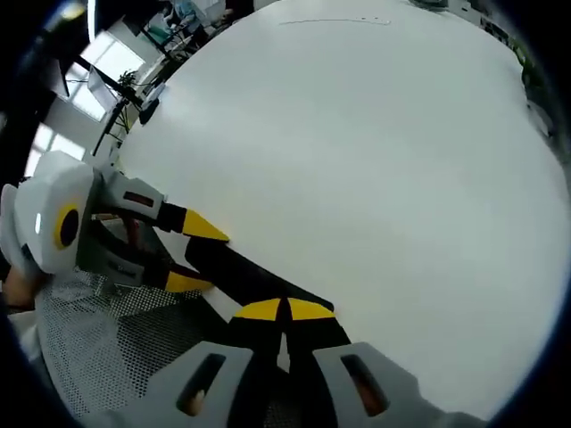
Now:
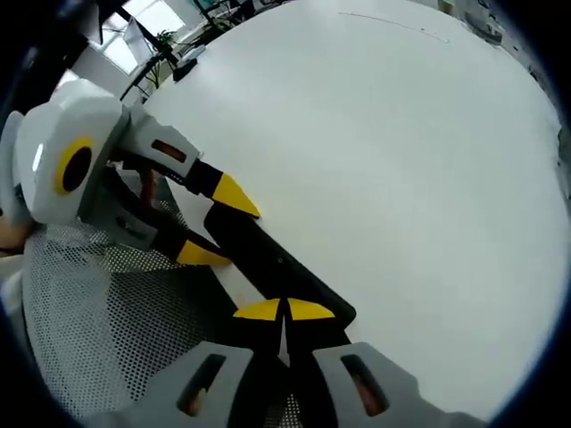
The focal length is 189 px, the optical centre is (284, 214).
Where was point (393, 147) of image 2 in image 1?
[340, 145]
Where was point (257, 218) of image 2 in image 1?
[227, 242]
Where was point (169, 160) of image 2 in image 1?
[140, 206]
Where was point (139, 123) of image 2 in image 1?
[110, 180]
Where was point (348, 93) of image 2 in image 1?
[292, 103]
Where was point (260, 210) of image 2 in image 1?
[228, 235]
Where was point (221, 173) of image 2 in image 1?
[185, 209]
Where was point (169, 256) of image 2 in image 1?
[161, 289]
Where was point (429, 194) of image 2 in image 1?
[385, 180]
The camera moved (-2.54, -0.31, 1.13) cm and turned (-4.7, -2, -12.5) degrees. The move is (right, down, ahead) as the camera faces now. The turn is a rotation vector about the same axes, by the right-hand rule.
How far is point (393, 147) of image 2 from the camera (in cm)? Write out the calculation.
In image 1: (340, 145)
Lens distortion: too large to triangulate
Depth by eye ≈ 13.7 cm
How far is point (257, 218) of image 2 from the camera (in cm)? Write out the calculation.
In image 1: (227, 242)
Lens distortion: small
With the camera's turn undone = (227, 242) rotated by (4.7, 2, 12.5) degrees = (231, 214)
Parallax in x = 231 - 257 = -26 px
Pixels from centre = 231 - 284 = -53 px
Depth = (focal length · move right - pixels from centre · move ahead) / parallax = (189 · (-2.54) - (-53) · 1.13) / (-26) = (-480.06 - (-59.89)) / (-26) = -420.17 / (-26) = 16.2 cm
